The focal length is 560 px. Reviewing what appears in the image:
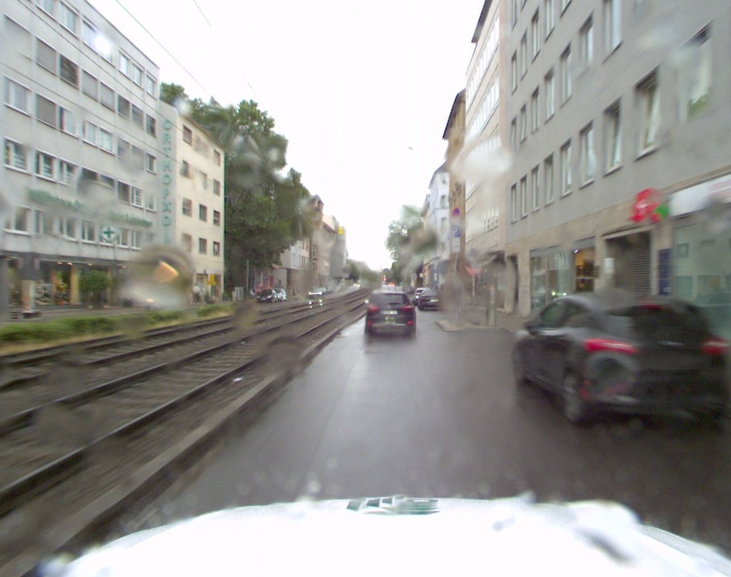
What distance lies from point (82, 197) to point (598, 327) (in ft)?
123

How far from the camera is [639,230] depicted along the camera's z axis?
44.4ft

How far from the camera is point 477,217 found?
125 ft

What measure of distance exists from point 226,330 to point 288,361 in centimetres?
1164

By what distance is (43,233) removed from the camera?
33.8m

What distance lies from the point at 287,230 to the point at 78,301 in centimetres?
3030

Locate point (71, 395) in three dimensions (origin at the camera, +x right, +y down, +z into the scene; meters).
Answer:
(-4.40, 1.59, 8.56)

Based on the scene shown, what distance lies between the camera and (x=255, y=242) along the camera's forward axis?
68.5 m

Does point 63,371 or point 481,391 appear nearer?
point 481,391

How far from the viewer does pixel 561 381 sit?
20.9ft

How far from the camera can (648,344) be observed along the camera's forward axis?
5.09 meters

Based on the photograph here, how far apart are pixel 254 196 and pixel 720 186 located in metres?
58.9

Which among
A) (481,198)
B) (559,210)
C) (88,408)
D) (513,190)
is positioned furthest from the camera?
(481,198)

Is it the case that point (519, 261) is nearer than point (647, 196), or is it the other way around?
point (647, 196)

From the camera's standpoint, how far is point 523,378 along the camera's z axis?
8.59 m

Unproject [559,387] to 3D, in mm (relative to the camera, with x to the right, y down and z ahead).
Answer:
(2249, 1129, 6298)

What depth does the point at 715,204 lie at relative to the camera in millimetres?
10266

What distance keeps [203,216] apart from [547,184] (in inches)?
1616

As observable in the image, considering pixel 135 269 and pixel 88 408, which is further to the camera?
pixel 135 269

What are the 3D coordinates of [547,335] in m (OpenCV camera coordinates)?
(2.41, 0.61, 7.24)

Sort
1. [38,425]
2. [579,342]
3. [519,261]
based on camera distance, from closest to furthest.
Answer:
[579,342], [38,425], [519,261]

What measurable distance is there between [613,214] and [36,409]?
14.1m

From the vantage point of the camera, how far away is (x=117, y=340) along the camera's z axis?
1651 cm
